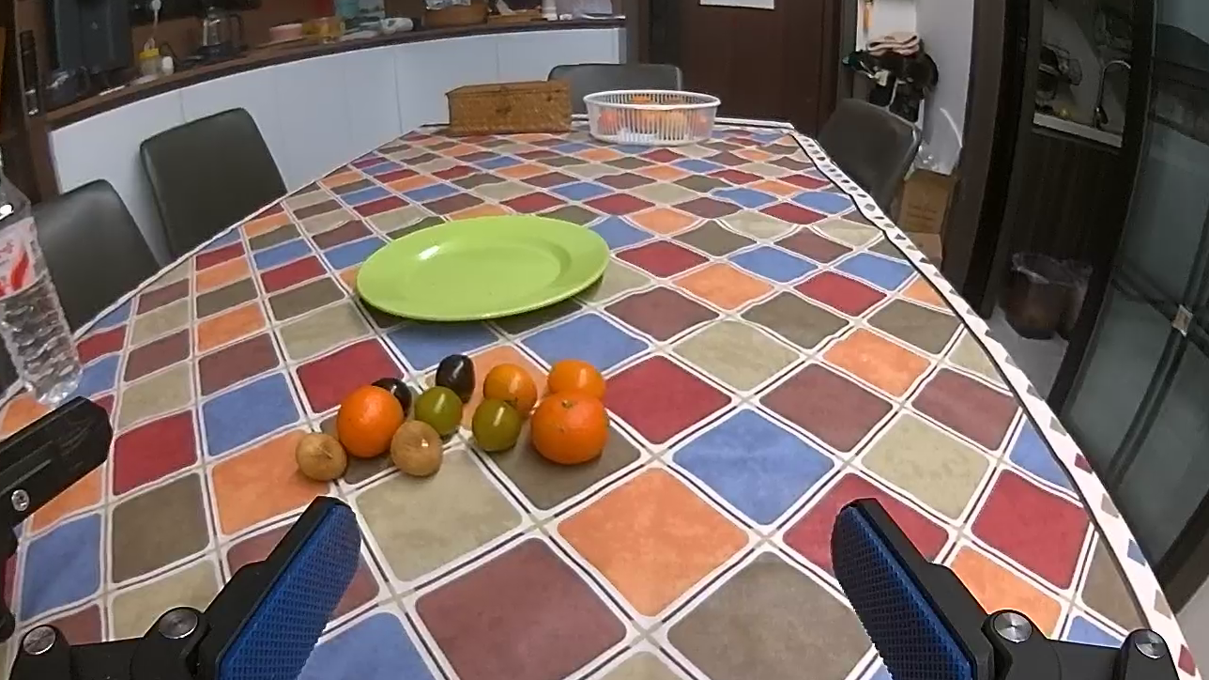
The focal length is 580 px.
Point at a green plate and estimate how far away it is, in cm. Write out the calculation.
Position in the image: (490, 264)
Edges: (357, 283), (608, 253)
Span in the image = √((608 − 357)² + (283 − 253)²) = 253 px
True span ≈ 22.1 cm
Depth = focal length × true span ÷ span in the image = 580 × 22.1 ÷ 253 = 50.7 cm
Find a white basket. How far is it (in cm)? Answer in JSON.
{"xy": [620, 115], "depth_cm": 97.6}
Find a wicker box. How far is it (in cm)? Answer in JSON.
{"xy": [527, 103], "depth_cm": 112.3}
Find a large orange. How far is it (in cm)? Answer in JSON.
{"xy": [370, 412], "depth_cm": 29.2}
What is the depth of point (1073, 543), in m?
0.218
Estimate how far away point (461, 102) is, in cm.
113.0
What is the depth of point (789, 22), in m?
2.249
